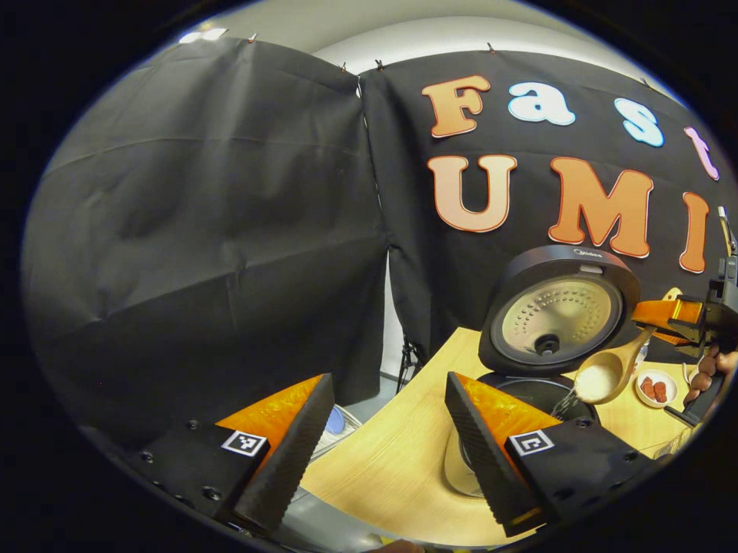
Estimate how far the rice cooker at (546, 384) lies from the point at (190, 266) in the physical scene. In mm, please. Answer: 759 mm
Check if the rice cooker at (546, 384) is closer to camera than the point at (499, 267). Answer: Yes
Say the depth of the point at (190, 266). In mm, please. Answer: 447 mm
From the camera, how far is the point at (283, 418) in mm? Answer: 90 mm
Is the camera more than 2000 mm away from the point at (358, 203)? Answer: No
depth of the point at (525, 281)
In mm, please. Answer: 245 mm
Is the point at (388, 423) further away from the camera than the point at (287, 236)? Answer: No
